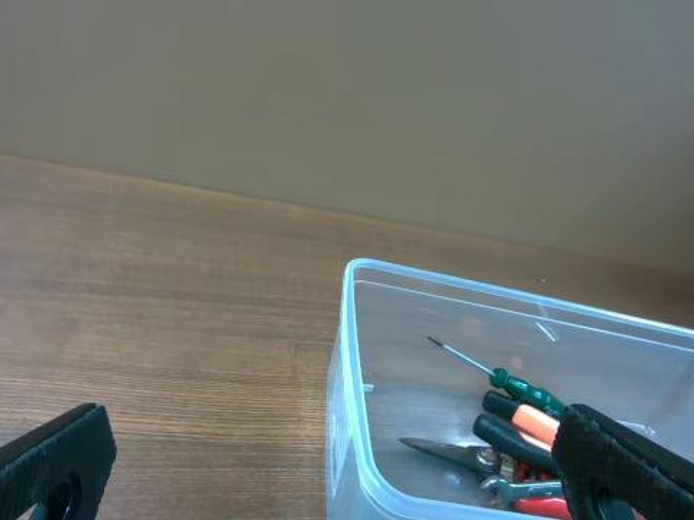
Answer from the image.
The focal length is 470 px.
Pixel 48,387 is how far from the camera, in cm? approximately 28.8 cm
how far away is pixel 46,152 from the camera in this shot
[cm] approximately 54.8 cm
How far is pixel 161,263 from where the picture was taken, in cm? approximately 43.5 cm
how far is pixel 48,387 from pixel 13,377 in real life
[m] approximately 0.023 m
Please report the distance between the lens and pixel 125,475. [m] approximately 0.254 m
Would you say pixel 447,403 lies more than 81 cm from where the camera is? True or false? false
